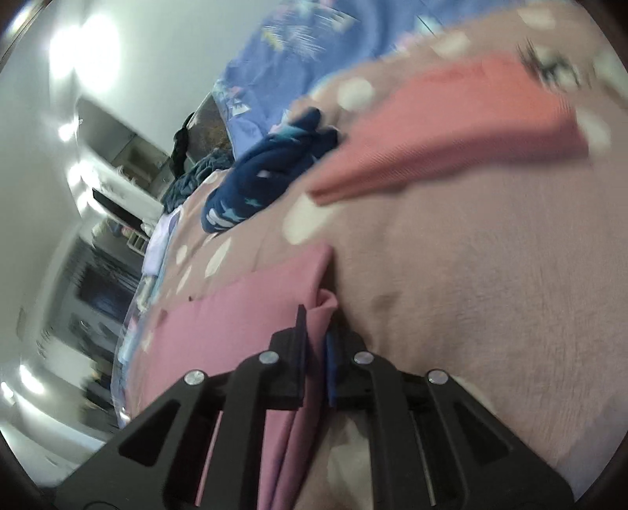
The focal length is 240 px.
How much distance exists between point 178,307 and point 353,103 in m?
0.466

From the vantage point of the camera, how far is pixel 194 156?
4.139 feet

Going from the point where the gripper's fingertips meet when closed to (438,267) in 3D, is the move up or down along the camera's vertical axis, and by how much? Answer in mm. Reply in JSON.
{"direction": "up", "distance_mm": 29}

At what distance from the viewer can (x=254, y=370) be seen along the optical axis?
0.237ft

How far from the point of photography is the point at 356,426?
74 mm

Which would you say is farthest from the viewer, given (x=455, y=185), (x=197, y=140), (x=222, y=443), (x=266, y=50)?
(x=197, y=140)

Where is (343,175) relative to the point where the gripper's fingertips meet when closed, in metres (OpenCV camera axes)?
(0.018, -0.086, 0.027)

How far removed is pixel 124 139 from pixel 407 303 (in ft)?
14.848

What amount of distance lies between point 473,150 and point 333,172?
99 millimetres

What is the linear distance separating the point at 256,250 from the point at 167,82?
1586 millimetres

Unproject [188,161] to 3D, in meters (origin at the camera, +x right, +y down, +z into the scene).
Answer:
(-0.815, -0.565, 1.323)

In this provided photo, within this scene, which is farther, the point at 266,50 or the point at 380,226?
the point at 266,50

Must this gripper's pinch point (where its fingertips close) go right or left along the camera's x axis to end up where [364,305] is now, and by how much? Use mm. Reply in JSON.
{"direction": "right", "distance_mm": 21}

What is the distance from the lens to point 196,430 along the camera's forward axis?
0.049 metres

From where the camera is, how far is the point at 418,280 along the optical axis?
0.091 metres

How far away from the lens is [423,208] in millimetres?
109

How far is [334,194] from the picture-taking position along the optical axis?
17.0cm

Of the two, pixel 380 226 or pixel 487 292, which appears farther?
pixel 380 226

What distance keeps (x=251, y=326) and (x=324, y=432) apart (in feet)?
0.299

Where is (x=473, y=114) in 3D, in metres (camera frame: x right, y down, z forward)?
(0.088, -0.074, 0.096)

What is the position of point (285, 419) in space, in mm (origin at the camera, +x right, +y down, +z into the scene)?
(-14, 82, 94)

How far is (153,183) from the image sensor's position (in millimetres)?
3215

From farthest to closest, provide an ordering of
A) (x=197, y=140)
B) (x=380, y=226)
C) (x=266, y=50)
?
(x=197, y=140) → (x=266, y=50) → (x=380, y=226)

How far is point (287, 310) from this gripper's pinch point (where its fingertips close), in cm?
1.6

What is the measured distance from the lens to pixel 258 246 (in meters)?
0.234

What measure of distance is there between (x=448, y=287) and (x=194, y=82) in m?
1.549

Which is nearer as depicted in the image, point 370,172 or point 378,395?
point 378,395
